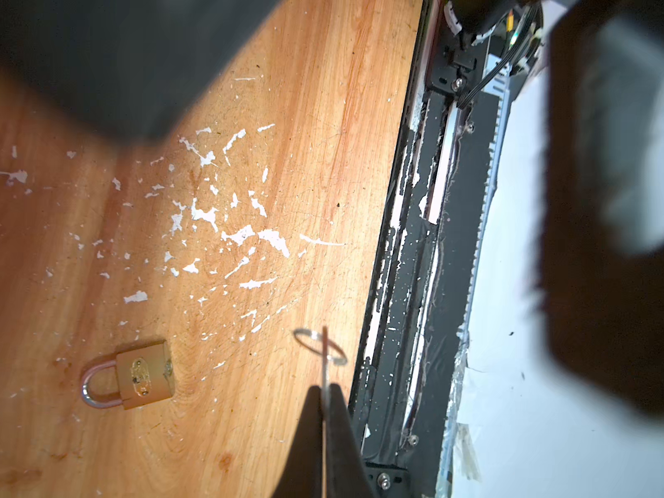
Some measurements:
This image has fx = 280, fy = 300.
deeper object, the point at (467,103) vs the point at (182,296): the point at (467,103)
viewer distance to the point at (423,194): 340 millimetres
the point at (430,404) depth from viewpoint: 336 millimetres
the point at (386,454) depth (from camera): 325 millimetres
the point at (442,473) distance from lens: 339 millimetres
the point at (532,296) range from camera: 375 millimetres
the point at (442,473) to the point at (182,296) dist: 347 millimetres
